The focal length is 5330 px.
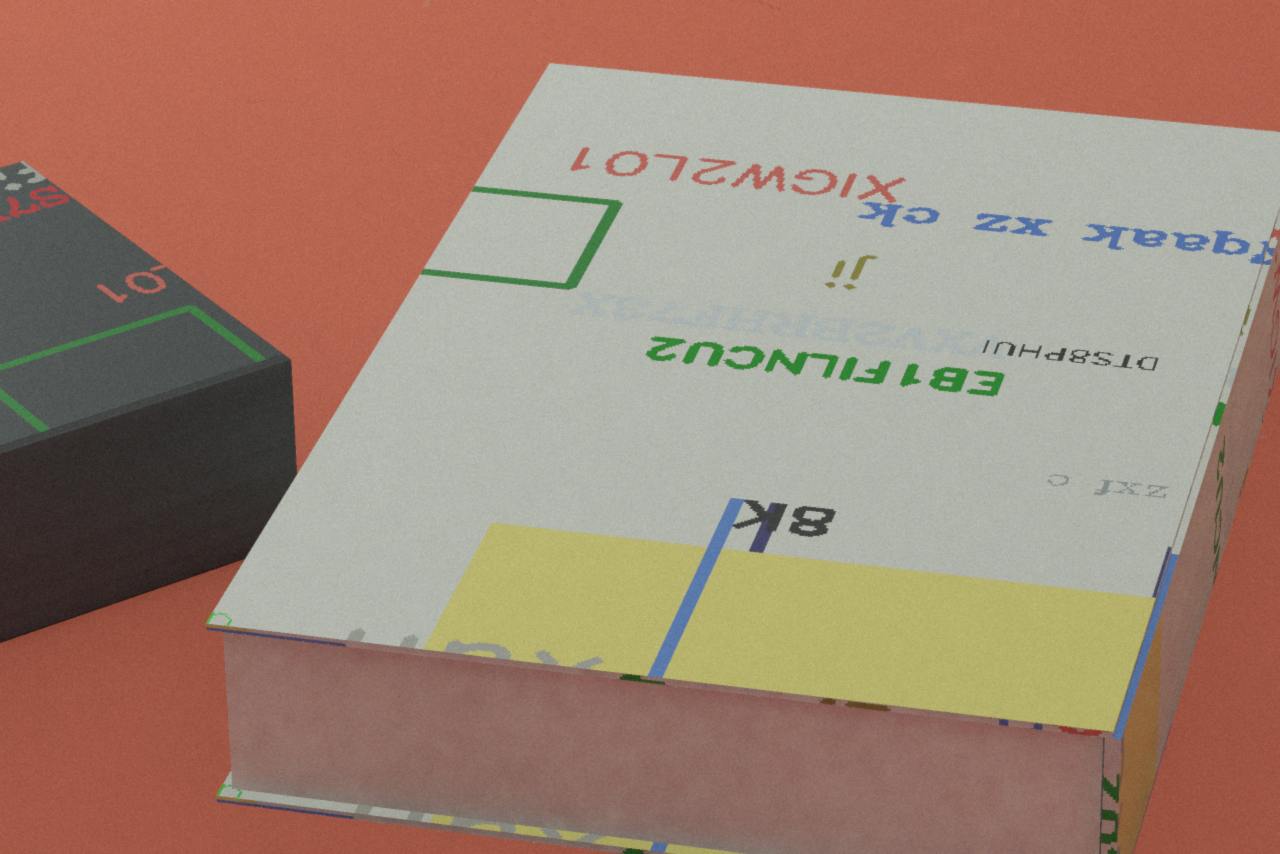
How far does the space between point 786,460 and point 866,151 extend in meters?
0.095

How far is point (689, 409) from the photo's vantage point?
724 mm

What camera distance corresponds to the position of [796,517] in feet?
2.290

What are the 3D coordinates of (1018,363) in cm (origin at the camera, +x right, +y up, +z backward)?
(5.2, 0.9, -73.4)

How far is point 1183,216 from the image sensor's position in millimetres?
773

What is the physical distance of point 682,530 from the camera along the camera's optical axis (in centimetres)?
69.6

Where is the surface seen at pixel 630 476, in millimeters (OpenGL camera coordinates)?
(-1, -7, -708)

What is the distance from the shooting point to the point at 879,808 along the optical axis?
0.668 meters

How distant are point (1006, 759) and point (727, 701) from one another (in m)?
0.036

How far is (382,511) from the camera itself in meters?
0.701

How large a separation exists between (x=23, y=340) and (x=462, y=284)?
0.210ft

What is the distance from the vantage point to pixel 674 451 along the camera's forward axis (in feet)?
2.343

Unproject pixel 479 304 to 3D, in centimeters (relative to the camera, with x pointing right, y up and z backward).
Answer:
(-2.3, 1.7, -75.2)

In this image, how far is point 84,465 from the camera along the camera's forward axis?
719 millimetres

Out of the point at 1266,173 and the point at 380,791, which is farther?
the point at 1266,173

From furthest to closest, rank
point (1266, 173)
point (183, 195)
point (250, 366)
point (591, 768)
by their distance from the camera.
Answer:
1. point (183, 195)
2. point (1266, 173)
3. point (250, 366)
4. point (591, 768)

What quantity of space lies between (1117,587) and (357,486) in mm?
103

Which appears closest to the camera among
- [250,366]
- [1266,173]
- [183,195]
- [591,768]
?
[591,768]

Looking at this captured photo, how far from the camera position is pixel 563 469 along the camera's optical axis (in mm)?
710

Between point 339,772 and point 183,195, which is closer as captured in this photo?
point 339,772

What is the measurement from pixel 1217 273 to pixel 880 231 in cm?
4.9
